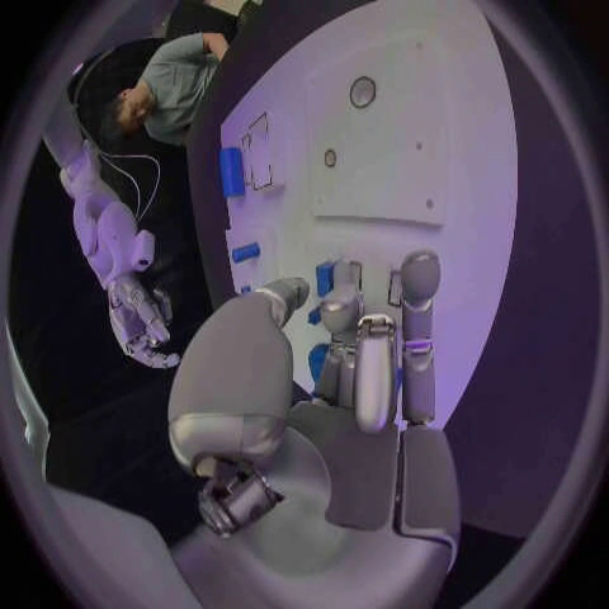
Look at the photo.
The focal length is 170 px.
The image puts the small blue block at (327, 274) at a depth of 135mm.
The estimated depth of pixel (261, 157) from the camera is 155mm.
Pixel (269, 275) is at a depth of 224mm.
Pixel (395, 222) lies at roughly 108mm from the camera.
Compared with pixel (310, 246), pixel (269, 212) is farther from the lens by 26mm.
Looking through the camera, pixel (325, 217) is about 145mm away.
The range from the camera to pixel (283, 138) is 145mm.
